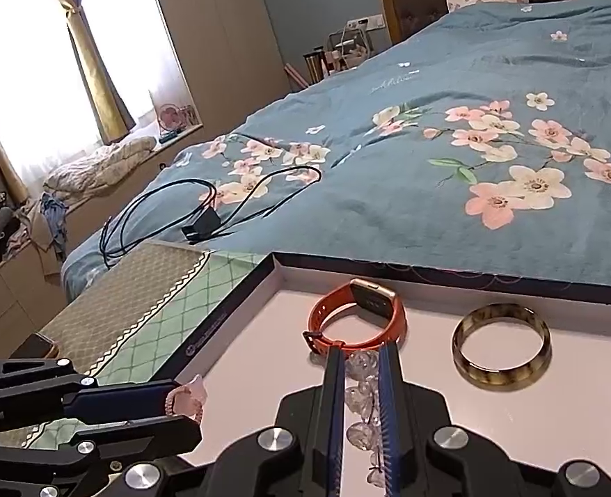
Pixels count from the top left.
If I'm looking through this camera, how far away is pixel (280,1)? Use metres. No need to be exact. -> 2.6 m
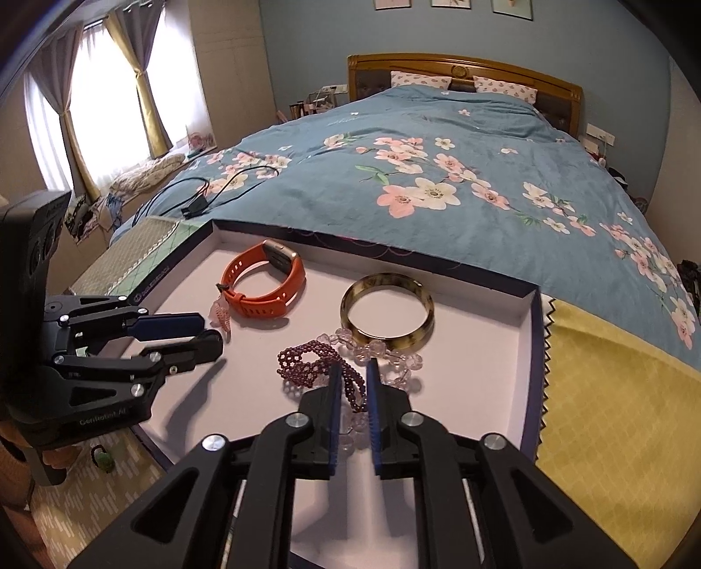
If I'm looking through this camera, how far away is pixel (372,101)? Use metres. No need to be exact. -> 1.3 m
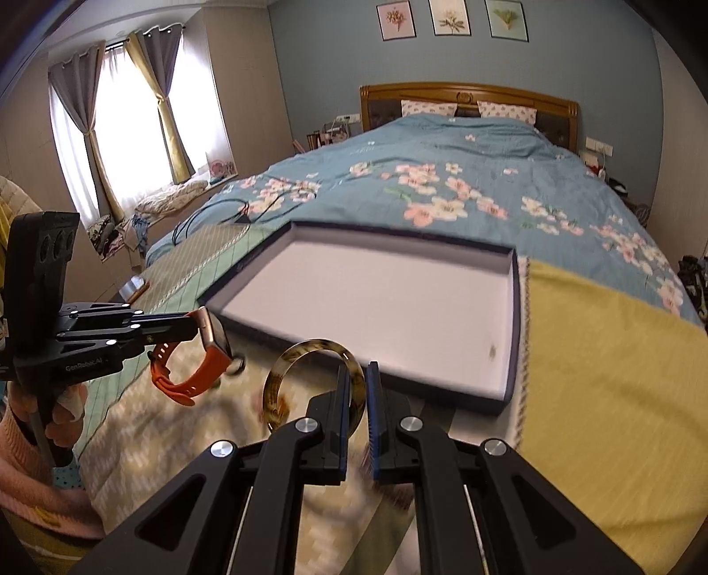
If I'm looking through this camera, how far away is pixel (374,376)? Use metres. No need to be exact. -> 0.1 m
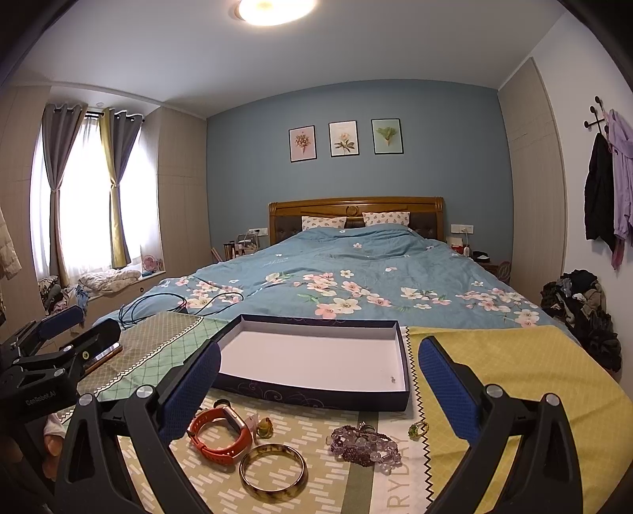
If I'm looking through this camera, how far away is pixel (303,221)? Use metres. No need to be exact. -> 2.4 m
